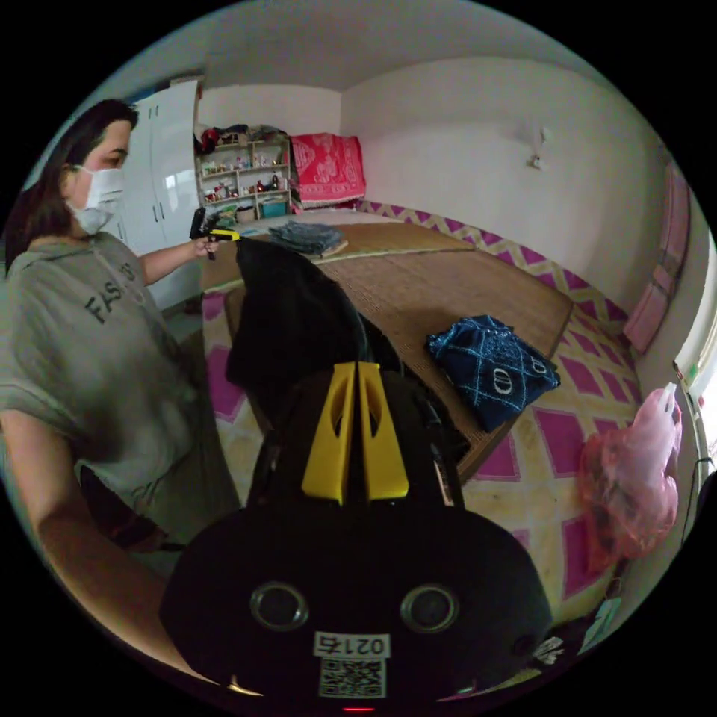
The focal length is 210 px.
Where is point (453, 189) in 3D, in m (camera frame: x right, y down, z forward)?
(1.060, -1.820, 1.655)

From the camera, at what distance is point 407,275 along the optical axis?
1.074 metres

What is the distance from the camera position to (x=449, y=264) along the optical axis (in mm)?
1269

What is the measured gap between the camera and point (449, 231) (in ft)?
6.414

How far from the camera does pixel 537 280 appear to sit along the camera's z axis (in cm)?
138.2

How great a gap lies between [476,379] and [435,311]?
1.346ft

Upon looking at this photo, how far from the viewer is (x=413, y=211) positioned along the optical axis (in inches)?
86.14

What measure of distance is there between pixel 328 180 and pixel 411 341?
3020 millimetres

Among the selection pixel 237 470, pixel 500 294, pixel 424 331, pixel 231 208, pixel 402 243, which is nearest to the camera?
pixel 237 470

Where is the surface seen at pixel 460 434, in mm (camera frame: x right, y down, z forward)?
(261, 181, 462)

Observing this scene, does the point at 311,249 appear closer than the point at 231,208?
Yes

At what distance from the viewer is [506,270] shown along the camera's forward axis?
4.556 feet

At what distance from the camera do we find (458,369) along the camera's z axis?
1.808 ft

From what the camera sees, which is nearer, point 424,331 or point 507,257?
point 424,331

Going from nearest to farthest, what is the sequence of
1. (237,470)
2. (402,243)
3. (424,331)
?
(237,470) < (424,331) < (402,243)

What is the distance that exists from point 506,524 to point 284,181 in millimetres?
3793

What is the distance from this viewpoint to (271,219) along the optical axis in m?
2.331

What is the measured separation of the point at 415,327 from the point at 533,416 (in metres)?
0.503

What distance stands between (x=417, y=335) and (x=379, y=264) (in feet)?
2.119

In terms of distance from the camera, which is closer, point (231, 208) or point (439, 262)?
point (439, 262)

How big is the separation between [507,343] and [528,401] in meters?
0.221

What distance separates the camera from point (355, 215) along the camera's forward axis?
2387 millimetres

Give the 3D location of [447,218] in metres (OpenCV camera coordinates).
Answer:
(1.033, -1.576, 1.904)
